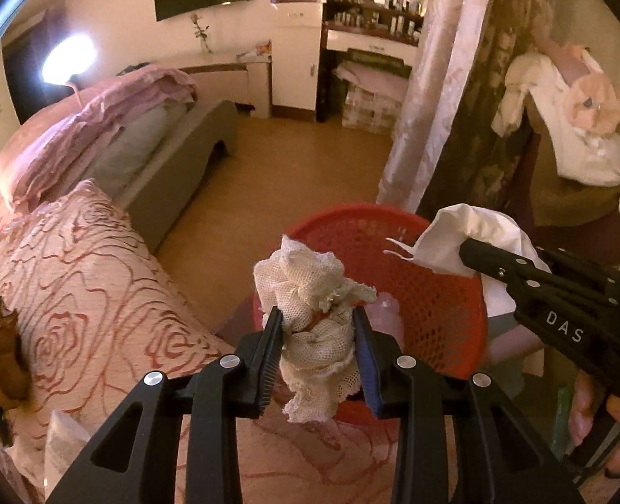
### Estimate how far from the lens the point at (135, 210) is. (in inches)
I'd say 27.3 in.

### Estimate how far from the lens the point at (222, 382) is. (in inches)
I'd say 2.5 in.

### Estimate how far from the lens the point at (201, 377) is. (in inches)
I'd say 2.6 in.

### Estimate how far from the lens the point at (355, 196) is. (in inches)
I'd say 41.7 in.

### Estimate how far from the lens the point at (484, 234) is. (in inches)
I'd say 5.2 in.

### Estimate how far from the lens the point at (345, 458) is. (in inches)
I'd say 3.8 in.

